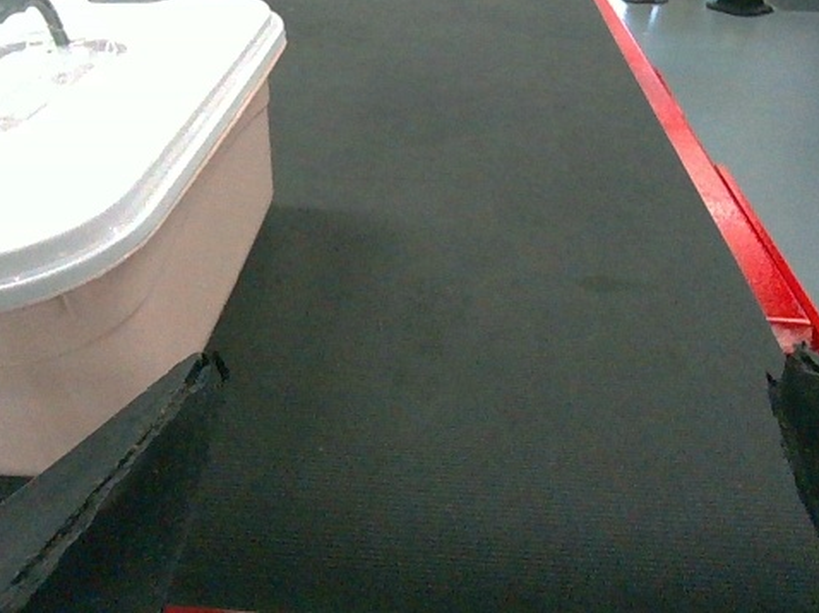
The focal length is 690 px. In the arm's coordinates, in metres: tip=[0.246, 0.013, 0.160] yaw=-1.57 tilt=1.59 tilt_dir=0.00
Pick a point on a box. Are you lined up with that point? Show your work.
Box: at (45, 341)
Where the gripper would land if it went straight down: below the image
Gap right in the image ≈ -0.163 m
Gap up in the image ≈ 0.129 m
Image right, in the arm's axes = (cos(yaw), sin(yaw)) = (cos(-1.57), sin(-1.57)) = (0.001, -1.000)
Image up, in the arm's axes = (-sin(yaw), cos(yaw)) = (1.000, 0.001)
Move = gap right × image right + gap up × image up = -0.163 × (0.001, -1.000) + 0.129 × (1.000, 0.001) = (0.129, 0.163) m
New position = tip + move = (0.246, 0.013) + (0.129, 0.163) = (0.375, 0.176) m
Distance to move = √(0.129² + 0.163²) = 0.208 m
Lined up (within 0.02 m)? 0.208 ≥ 0.02, so no
